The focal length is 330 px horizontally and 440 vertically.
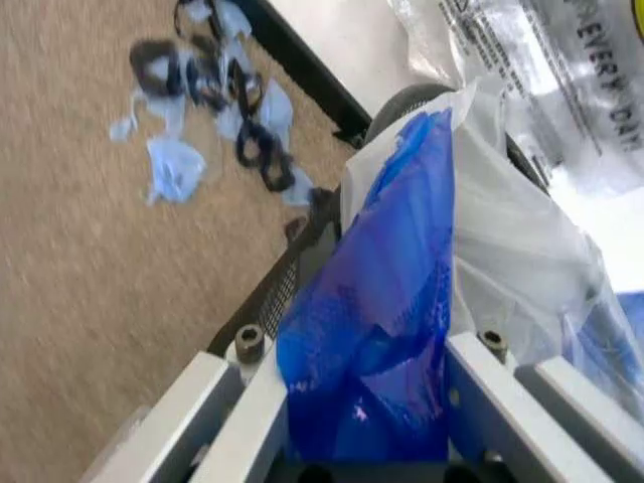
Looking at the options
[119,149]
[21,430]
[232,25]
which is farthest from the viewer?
[232,25]

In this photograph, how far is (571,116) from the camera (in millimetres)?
321

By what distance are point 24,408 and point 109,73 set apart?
0.252 metres

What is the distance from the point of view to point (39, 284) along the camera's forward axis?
11.66 inches

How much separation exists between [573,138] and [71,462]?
0.539 metres

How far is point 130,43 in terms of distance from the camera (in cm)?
36.2

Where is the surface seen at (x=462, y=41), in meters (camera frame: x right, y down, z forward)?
(0.132, -0.138, 0.297)

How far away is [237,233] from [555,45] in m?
0.352

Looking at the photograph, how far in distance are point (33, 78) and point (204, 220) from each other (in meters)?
0.183

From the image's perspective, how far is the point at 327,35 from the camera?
420 millimetres

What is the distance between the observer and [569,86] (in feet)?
0.986

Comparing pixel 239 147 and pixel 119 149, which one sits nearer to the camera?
pixel 119 149

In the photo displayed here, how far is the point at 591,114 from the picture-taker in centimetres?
31.2

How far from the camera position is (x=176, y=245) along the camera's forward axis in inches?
14.42

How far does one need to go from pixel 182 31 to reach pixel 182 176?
5.26 inches

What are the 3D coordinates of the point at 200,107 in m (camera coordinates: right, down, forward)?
(-0.143, -0.124, 0.398)

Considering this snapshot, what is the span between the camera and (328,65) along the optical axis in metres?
0.454

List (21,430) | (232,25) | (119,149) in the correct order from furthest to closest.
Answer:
1. (232,25)
2. (119,149)
3. (21,430)

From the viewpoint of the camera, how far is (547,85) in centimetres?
30.4

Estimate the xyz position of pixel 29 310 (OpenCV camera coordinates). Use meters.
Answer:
(-0.256, 0.045, 0.290)

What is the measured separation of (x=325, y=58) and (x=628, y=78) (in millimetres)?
317

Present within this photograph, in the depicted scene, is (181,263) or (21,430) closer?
(21,430)

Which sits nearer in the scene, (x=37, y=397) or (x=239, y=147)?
(x=37, y=397)
